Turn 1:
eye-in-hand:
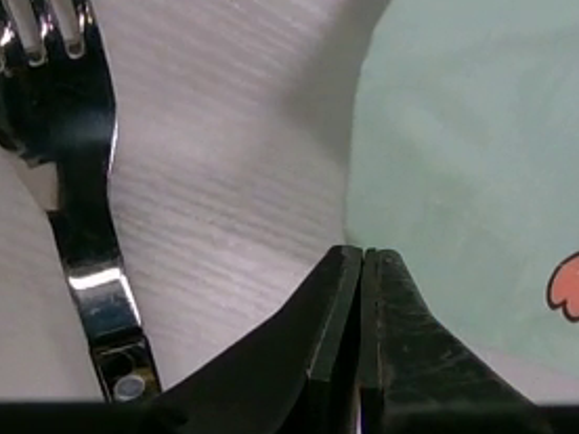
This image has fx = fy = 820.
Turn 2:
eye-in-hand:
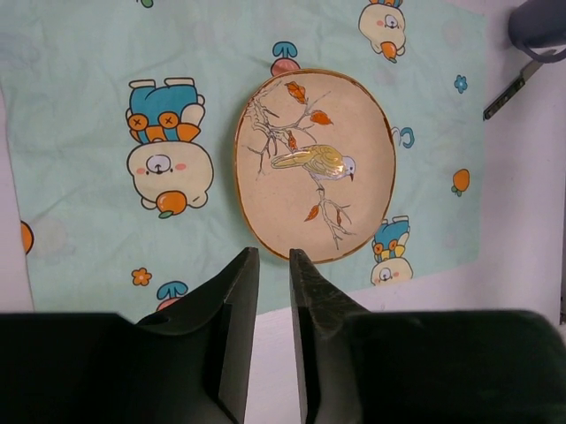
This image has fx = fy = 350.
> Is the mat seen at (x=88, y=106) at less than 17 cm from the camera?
No
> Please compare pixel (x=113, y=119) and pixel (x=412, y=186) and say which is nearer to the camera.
Pixel (x=113, y=119)
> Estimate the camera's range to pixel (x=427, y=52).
About 44 cm
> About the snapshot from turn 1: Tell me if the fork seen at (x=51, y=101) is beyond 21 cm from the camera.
No
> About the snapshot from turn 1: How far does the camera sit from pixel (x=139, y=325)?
About 19 cm
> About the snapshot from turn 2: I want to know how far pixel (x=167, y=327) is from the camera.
About 7 cm
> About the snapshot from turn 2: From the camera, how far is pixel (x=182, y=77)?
About 30 cm
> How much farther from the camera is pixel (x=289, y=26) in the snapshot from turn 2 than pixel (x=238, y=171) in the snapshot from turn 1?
17 cm
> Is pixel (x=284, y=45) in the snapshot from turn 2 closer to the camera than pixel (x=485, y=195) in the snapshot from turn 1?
No
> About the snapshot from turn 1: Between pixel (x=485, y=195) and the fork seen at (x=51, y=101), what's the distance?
About 10 cm
